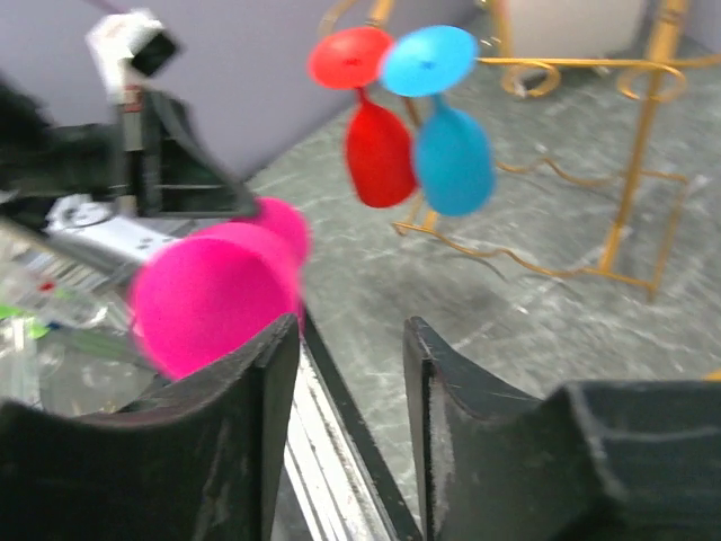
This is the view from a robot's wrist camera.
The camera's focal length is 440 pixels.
The range from the camera to the point at x=232, y=470 is three inches.
Along the optical axis, the point at x=54, y=292 is offset behind the point at x=223, y=214 by sixteen inches.
The camera sees the point at x=586, y=96 at a depth of twenty-seven inches.
Looking through the camera, the point at x=590, y=211 is about twenty-three inches away.
Measured from the camera, the point at x=460, y=250 is twenty-five inches away.
